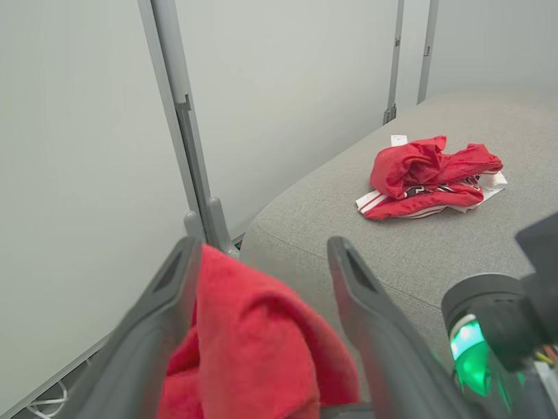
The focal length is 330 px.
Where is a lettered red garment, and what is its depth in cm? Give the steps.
Location: (424, 179)
Edge pixels: (421, 140), (435, 212)
Span in pixels = sqrt((435 - 421)**2 + (212 - 140)**2) = 73 px
Physical span ~ 10.3 cm
Depth = focal length * physical span / span in pixels = 330 * 10.3 / 73 = 46.6 cm
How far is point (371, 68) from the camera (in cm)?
126.4
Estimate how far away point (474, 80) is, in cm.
121.1
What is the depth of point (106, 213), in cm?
63.7
